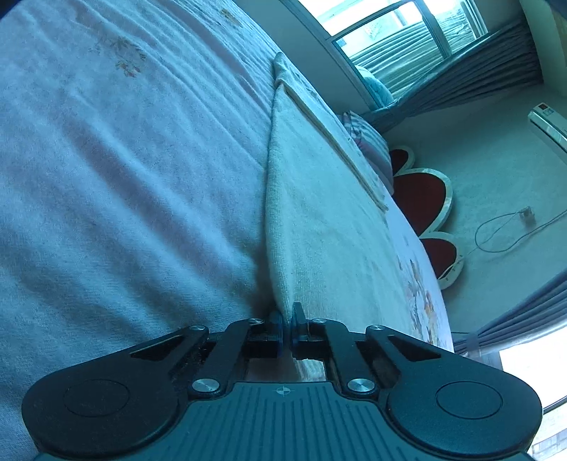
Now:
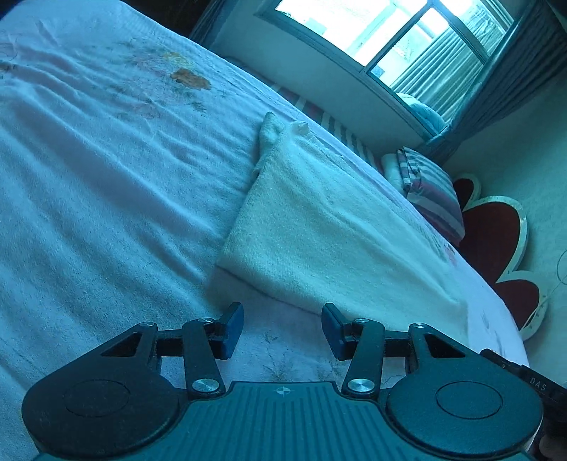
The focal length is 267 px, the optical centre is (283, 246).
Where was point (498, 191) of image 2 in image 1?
[431, 165]
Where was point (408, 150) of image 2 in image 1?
[354, 114]
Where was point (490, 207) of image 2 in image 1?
[421, 176]
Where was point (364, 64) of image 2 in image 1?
[332, 34]
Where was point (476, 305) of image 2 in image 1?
[401, 223]
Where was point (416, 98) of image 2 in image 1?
[372, 73]
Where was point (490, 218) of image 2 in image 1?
[419, 185]
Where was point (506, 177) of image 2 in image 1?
[440, 155]
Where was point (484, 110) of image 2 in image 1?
[433, 97]
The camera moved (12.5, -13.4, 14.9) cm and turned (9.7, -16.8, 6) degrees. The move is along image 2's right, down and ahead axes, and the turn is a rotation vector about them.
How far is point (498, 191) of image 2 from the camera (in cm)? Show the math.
Match in image 1: (431, 165)
Lens distortion: too large to triangulate
Depth by eye ≈ 148.3 cm
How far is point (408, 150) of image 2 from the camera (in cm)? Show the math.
Match in image 1: (354, 114)
Lens distortion: too large to triangulate
Depth by eye ≈ 166.2 cm
